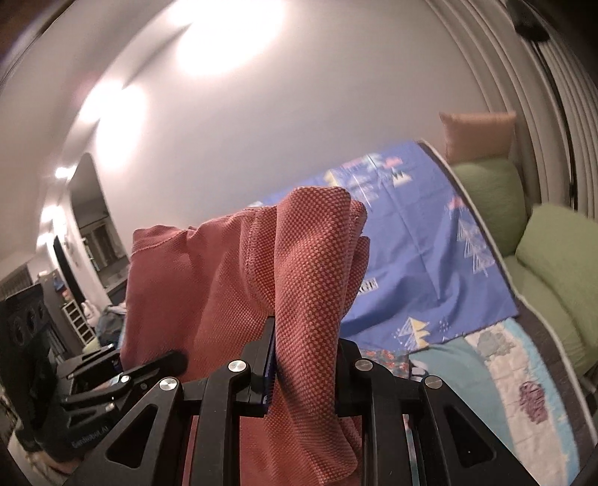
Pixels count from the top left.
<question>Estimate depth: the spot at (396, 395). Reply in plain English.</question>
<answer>It's 0.063 m away.</answer>
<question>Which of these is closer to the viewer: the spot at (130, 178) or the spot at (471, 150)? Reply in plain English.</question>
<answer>That's the spot at (471, 150).</answer>
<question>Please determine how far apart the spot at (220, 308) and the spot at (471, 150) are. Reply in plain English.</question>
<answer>About 1.042 m.</answer>
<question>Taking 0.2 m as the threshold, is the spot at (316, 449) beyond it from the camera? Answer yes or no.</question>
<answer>No.</answer>
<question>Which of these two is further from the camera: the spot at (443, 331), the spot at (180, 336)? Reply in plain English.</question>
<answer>It's the spot at (443, 331).</answer>
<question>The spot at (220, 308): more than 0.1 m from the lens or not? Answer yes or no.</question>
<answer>Yes.</answer>
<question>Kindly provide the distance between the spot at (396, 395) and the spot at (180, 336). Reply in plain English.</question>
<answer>The distance is about 0.156 m.</answer>
